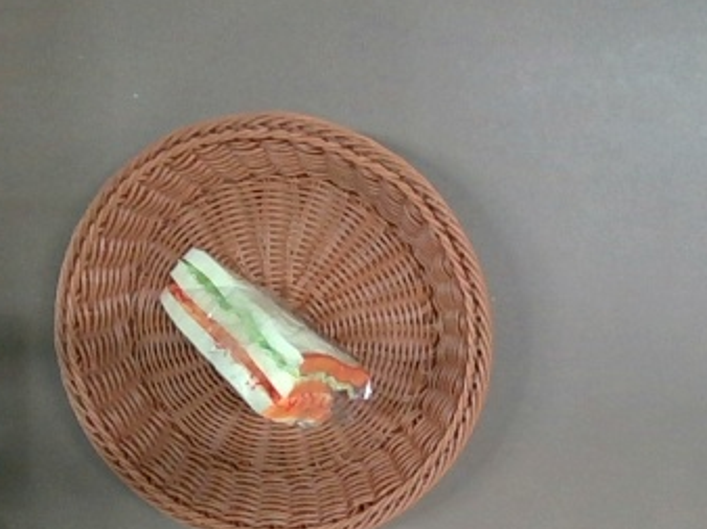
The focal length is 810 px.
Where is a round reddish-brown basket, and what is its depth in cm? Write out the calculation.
Location: (408, 241)
Opposite edges: (61, 374), (486, 289)
Span in the image = sqrt((486 - 61)^2 + (374 - 289)^2) = 433 px
Real span: about 29.2 cm
Depth = focal length * real span / span in the image = 810 * 29.2 / 433 = 54.6 cm
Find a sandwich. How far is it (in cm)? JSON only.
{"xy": [264, 341], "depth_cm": 48.7}
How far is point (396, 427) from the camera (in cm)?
59.2
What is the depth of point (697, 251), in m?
0.58
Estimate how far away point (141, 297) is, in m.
0.58
